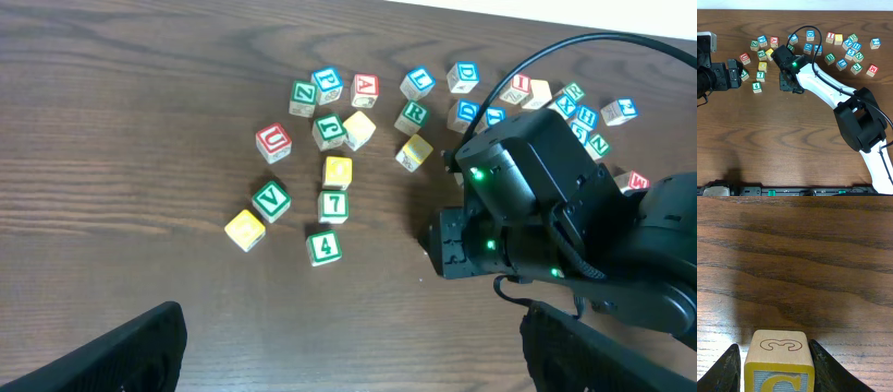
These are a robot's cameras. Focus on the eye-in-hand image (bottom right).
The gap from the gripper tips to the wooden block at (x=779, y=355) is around 20 mm.
